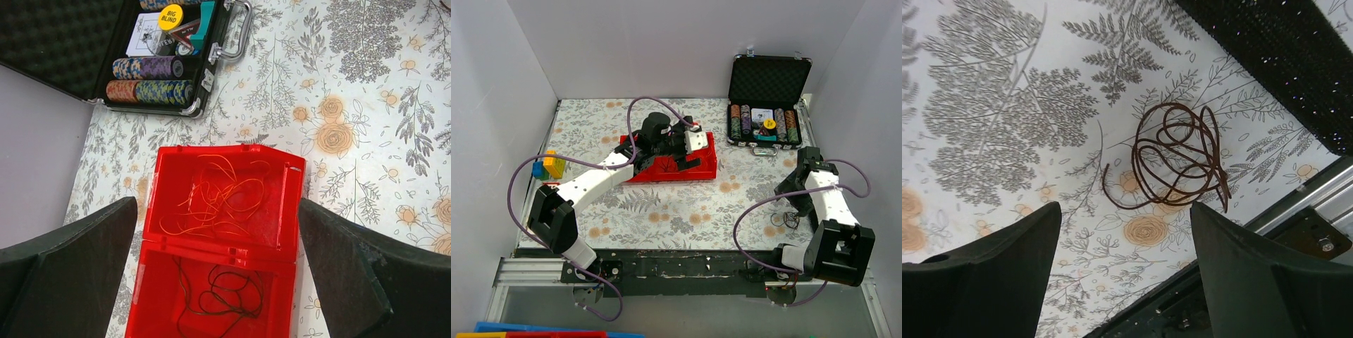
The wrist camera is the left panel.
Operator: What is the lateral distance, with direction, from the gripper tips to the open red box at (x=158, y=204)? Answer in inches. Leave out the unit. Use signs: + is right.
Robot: -3.0
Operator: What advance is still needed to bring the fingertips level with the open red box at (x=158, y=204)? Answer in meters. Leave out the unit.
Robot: 0.110
